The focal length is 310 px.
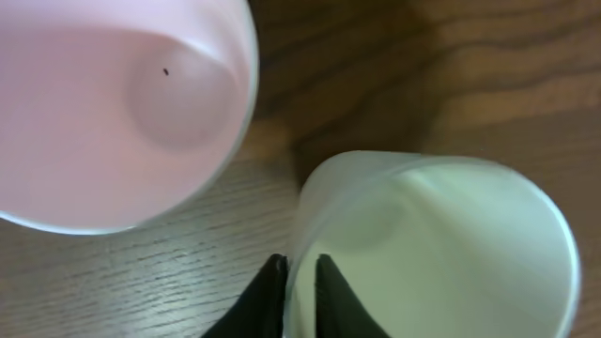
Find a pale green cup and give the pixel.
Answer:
(441,245)

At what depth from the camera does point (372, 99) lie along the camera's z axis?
15.7 cm

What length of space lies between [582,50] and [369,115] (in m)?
0.12

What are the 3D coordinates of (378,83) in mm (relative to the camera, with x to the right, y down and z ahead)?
(42, -44, 157)

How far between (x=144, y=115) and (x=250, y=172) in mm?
57

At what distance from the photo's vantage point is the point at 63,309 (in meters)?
0.15

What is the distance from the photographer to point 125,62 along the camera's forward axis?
141mm

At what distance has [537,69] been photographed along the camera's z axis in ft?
0.54

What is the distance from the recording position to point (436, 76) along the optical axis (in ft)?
0.52

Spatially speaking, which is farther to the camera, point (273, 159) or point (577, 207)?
point (577, 207)

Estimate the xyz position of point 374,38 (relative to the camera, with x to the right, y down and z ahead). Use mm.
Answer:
(39, -66, 154)

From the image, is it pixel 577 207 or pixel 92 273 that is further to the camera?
pixel 577 207

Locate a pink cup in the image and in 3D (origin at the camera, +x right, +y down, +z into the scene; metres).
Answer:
(114, 104), at (-0.085, -0.029, 0.140)

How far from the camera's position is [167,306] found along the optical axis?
15.9cm

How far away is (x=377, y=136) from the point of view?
0.16m

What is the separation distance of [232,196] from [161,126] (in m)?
0.05

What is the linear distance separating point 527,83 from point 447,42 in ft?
0.17

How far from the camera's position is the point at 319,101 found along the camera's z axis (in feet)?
0.51
